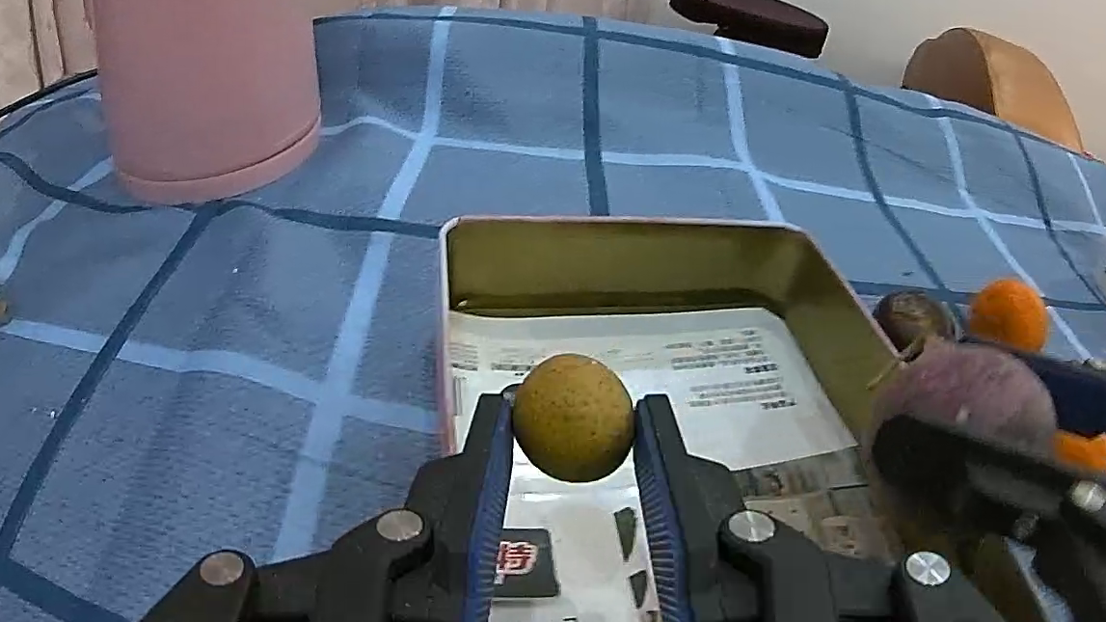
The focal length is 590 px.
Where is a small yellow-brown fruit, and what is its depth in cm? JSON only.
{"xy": [574, 424], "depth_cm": 11.0}
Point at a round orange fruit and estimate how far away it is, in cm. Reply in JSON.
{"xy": [1008, 311], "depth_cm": 23.5}
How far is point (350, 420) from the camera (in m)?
0.182
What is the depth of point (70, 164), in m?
0.266
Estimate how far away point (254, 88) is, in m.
0.266
